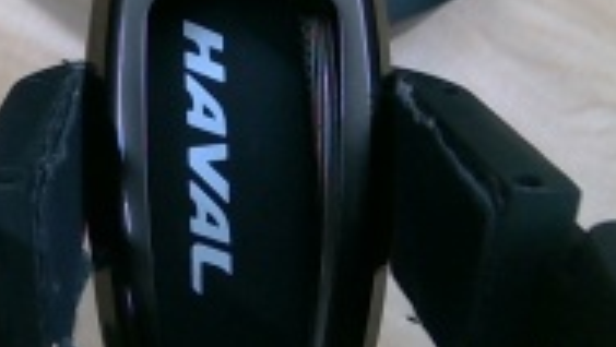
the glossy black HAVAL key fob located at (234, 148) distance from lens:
8.5 centimeters
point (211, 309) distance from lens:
8.7 centimeters
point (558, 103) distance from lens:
22.7 centimeters
